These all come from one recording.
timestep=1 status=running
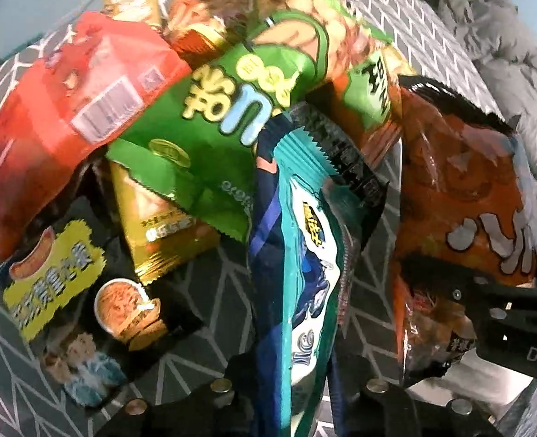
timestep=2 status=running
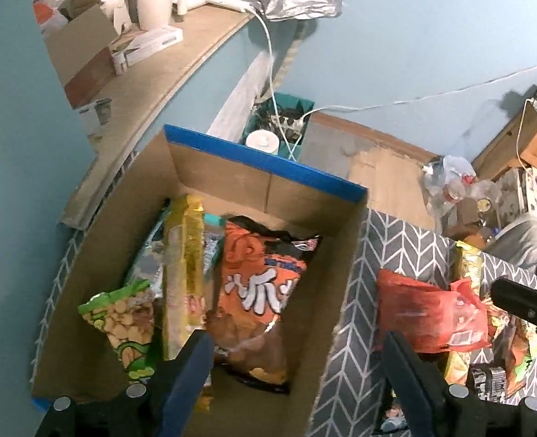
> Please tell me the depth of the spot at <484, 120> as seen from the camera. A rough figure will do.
103 cm
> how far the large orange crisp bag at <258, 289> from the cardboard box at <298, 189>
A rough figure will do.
11 cm
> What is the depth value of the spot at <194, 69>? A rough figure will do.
49 cm
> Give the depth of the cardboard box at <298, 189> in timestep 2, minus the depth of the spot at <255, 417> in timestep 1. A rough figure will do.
22 cm
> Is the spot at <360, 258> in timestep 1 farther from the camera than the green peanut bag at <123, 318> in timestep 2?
nope
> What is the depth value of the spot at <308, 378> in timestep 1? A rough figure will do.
8 cm
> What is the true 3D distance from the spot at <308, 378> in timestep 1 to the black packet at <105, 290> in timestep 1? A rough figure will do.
10 cm
